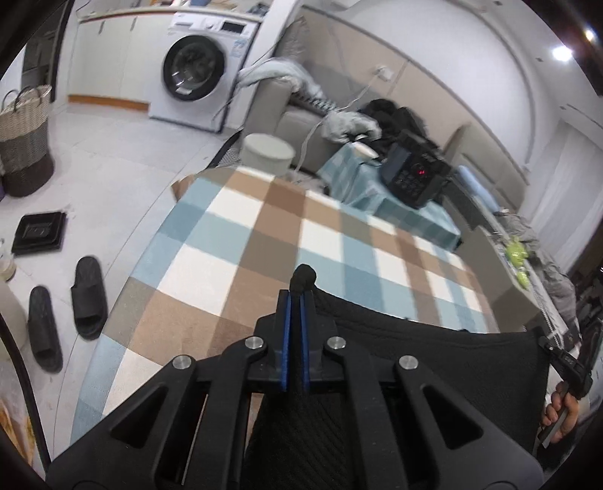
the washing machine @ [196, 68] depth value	1199 mm
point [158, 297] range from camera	198 mm
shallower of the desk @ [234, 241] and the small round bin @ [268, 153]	the desk
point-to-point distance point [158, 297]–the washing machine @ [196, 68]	1693 mm
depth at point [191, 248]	257 mm
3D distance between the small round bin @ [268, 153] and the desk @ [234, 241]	1011 mm
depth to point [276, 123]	1356 mm
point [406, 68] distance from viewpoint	1800 mm
